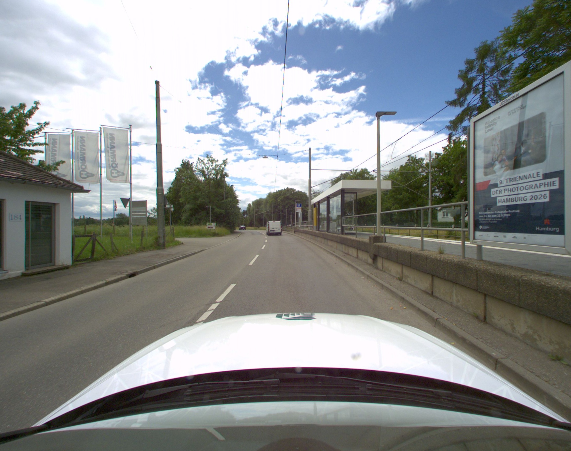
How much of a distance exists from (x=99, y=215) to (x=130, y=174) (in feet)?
10.6

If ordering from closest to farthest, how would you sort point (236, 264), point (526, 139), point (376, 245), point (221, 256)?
point (526, 139) → point (376, 245) → point (236, 264) → point (221, 256)

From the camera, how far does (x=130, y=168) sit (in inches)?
568

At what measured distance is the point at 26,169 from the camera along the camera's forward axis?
754 centimetres

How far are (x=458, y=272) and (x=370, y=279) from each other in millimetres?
2736

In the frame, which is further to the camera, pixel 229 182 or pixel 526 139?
pixel 229 182

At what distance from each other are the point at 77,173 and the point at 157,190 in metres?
4.78

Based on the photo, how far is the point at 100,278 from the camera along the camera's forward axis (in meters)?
7.04

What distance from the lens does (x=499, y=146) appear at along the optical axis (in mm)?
3000

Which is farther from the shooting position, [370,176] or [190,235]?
[370,176]

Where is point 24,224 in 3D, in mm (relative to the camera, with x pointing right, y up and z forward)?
(-7475, 34, 7076)

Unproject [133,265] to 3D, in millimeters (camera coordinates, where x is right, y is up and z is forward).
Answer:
(-5636, -1459, 9027)

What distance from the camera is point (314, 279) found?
6.64 metres

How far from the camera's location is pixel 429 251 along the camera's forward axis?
4691mm

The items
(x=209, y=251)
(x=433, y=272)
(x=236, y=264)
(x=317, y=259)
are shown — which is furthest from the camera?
(x=209, y=251)

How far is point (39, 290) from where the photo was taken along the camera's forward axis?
581 cm

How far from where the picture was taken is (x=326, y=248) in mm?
13348

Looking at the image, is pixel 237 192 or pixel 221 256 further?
pixel 237 192

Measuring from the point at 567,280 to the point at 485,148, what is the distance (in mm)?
1859

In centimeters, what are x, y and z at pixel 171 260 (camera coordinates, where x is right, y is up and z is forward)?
(-486, -150, 1038)

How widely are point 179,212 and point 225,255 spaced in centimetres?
3930

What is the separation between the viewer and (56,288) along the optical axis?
600cm

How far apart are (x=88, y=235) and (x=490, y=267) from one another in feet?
38.6
